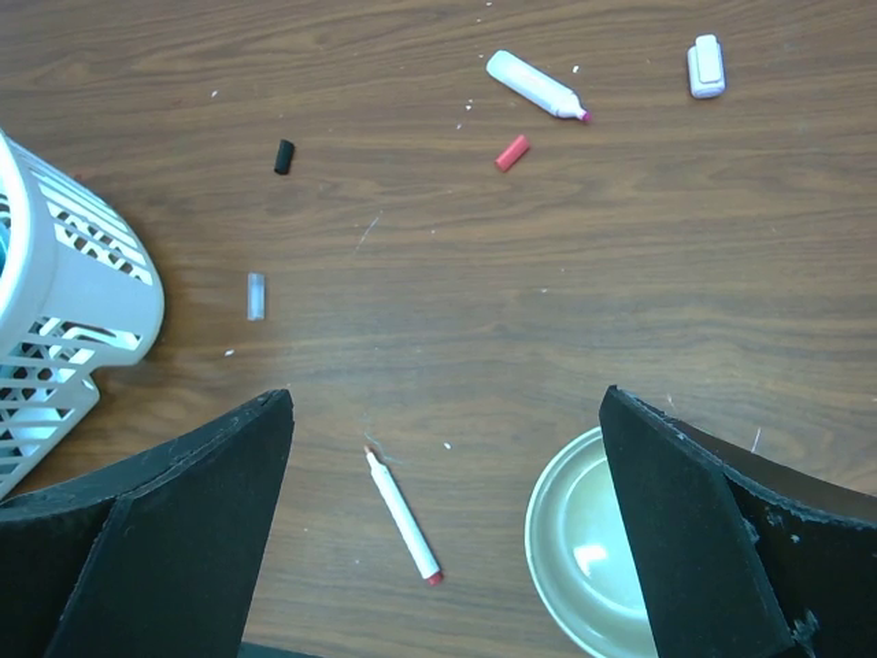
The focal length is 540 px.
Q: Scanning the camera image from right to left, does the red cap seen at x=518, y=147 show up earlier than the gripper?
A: yes
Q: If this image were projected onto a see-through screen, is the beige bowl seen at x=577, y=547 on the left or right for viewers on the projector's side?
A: right
